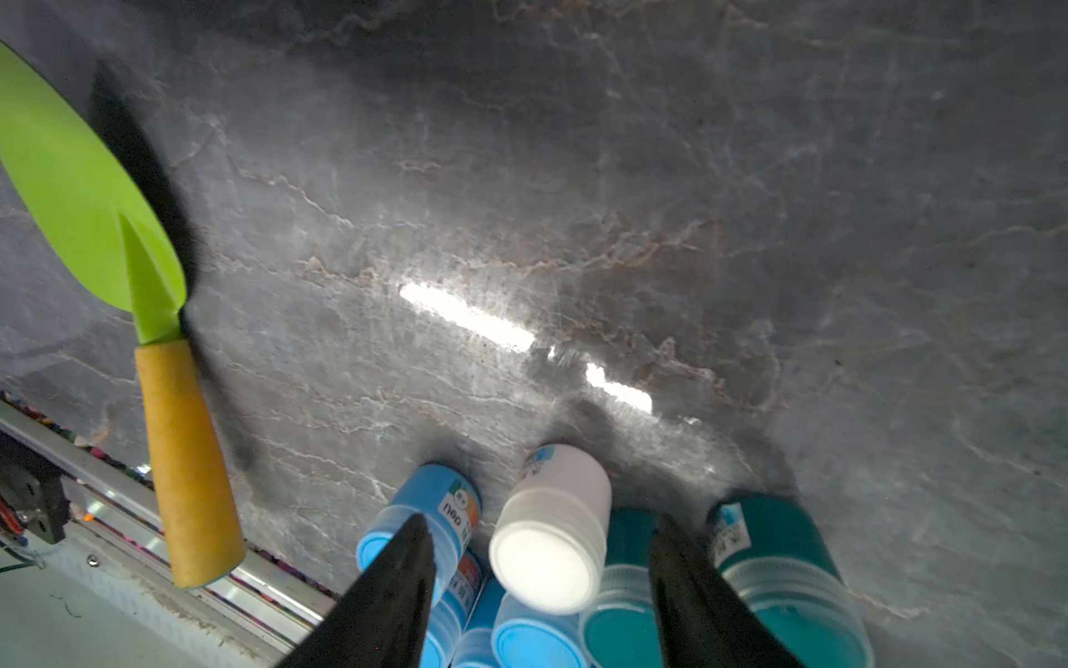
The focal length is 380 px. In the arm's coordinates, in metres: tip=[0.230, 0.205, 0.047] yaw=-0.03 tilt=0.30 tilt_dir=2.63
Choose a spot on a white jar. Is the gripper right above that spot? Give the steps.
White jar: at (550, 536)
Where the gripper would land: (549, 502)
Error right in the image ~ 0.002 m
Error up in the image ~ -0.006 m
Image right, in the arm's axes = (cos(yaw), sin(yaw)) = (cos(-0.03), sin(-0.03)) = (1.000, -0.030)
Image up, in the arm's axes = (-sin(yaw), cos(yaw)) = (0.030, 1.000)
Move = error right * image right + error up * image up = 0.002 * (1.000, -0.030) + (-0.006) * (0.030, 1.000) = (0.002, -0.006) m
Goal = tip + move = (0.230, 0.205) + (0.002, -0.006) = (0.232, 0.199) m
Length of the move = sqrt(0.002**2 + (-0.006)**2) = 0.006 m
Lined up (within 0.02 m)? 0.006 < 0.02, so yes
